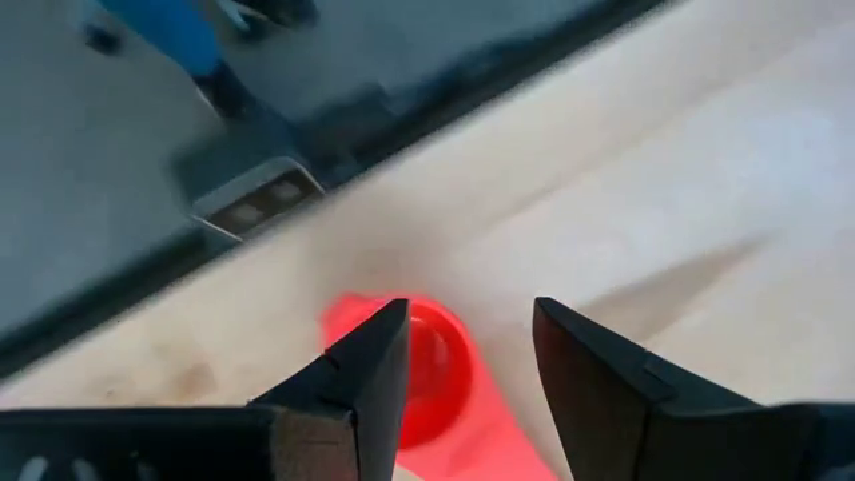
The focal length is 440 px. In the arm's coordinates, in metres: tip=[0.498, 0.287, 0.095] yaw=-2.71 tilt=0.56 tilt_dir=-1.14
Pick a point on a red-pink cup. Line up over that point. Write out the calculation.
Red-pink cup: pixel (430, 360)
Going straight down, the gripper lands at: (462, 321)
Offset right in the picture ~ -0.013 m
Offset up in the picture ~ -0.016 m
Picture right, in the arm's axes = (cos(yaw), sin(yaw)) = (cos(-2.71), sin(-2.71)) = (-0.908, -0.418)
Picture up, in the arm's axes = (-sin(yaw), cos(yaw)) = (0.418, -0.908)
Move = offset right * picture right + offset up * picture up = -0.013 * (-0.908, -0.418) + (-0.016) * (0.418, -0.908) = (0.005, 0.020) m
Goal = tip + move = (0.498, 0.287) + (0.005, 0.020) = (0.503, 0.307) m
Length of the move = sqrt(0.005**2 + 0.020**2) = 0.021 m
Lined up before moving (within 0.02 m)? 0.021 >= 0.02, so no
